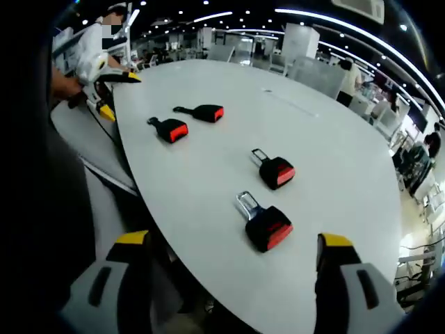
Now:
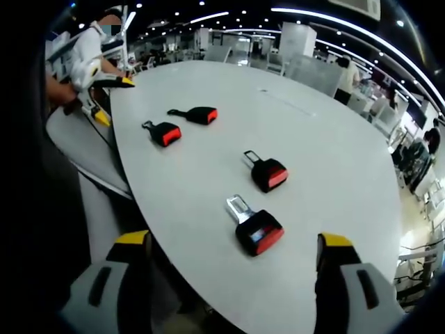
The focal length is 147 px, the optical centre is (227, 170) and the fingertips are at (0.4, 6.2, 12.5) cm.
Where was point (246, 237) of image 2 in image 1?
[256, 233]
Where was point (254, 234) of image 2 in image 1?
[265, 230]
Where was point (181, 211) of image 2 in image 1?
[190, 208]
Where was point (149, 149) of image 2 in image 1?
[155, 145]
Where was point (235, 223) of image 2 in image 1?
[244, 219]
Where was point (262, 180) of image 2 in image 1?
[270, 178]
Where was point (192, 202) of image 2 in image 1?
[201, 198]
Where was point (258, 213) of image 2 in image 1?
[267, 209]
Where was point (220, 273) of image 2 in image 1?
[231, 270]
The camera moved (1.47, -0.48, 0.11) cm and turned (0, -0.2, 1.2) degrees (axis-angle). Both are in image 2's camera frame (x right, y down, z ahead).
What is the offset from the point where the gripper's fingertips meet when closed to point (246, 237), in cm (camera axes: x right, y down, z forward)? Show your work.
Match in image 1: (256, 233)
Lens distortion: too large to triangulate
Depth ~ 16.3 cm
Right of the camera ~ 2.3 cm
Down from the camera ~ 8.1 cm
From the fingertips = (right, down, depth) - fingertips = (2.3, 8.1, 16.3) - (0.4, 6.2, 12.5) = (1.9, 1.9, 3.8) cm
Between the fingers? no
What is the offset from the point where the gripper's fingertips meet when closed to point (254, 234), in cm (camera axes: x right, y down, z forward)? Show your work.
Match in image 1: (265, 230)
Lens distortion: small
With the camera's turn undone = (265, 230) rotated by (0, 0.2, -1.2) degrees = (267, 229)
Parallax in x = 267 - 254 = 13 px
Pixels from centre = 267 - 227 = 40 px
Depth = (focal length * move right - pixels from centre * move ahead) / parallax = (147 * 1.47 - 40 * 0.11) / 13 = (216.09 - 4.4) / 13 = 211.69 / 13 = 16.3 cm
Right of the camera ~ 3.3 cm
Down from the camera ~ 7.8 cm
From the fingertips = (right, down, depth) - fingertips = (3.3, 7.8, 16.3) - (0.4, 6.2, 12.5) = (2.9, 1.6, 3.8) cm
Between the fingers? no
